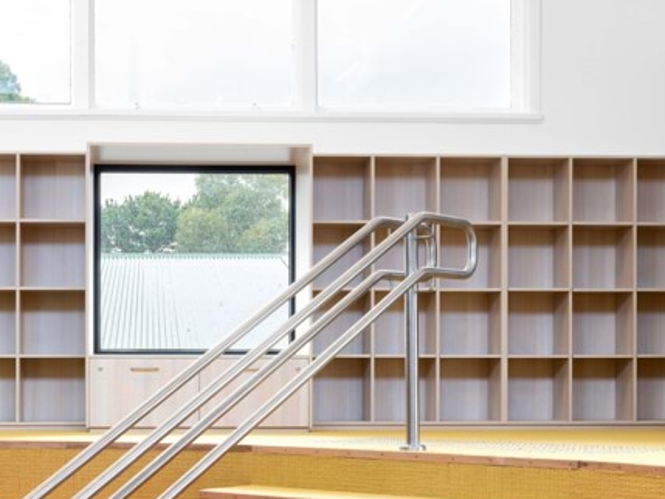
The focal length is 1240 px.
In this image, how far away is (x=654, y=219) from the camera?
25.1ft

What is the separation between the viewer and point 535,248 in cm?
752

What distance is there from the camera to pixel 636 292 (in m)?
7.30

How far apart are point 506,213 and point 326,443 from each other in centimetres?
282

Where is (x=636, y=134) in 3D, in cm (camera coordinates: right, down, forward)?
(178, -67, 770)

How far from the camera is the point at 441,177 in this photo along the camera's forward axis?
7.49 meters

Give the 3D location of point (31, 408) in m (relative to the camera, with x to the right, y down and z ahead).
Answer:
(-1.74, 0.92, 7.00)

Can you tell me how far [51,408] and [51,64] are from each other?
81.0 inches

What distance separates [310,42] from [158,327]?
1.92 meters

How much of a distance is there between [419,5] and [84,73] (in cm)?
207

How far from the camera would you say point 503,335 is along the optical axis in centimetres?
709

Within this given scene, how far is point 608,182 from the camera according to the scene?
7.64m

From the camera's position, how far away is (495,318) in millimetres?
7356

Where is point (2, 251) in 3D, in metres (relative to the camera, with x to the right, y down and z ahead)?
(-1.93, 0.01, 7.10)

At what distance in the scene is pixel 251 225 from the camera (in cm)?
753

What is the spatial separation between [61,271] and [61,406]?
788mm

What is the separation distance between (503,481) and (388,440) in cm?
157

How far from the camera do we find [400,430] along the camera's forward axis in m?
6.82
